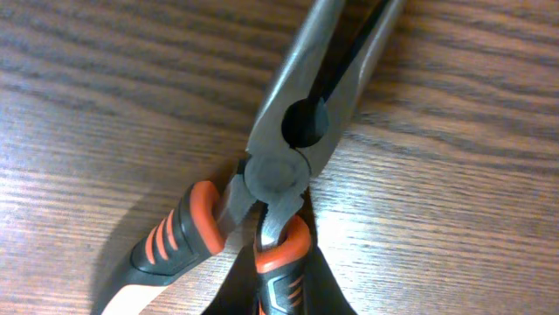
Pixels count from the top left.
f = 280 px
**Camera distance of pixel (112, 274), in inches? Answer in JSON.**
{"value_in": 3.8}

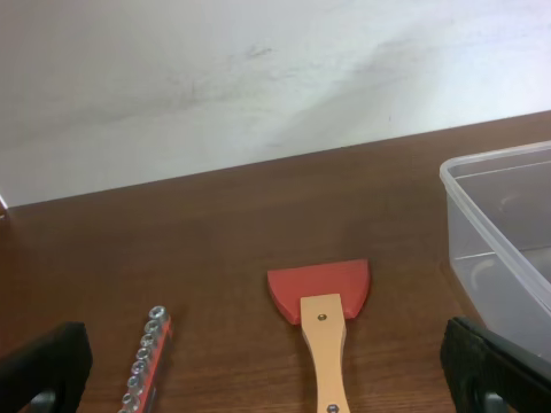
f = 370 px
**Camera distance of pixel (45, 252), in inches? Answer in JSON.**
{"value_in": 19.8}

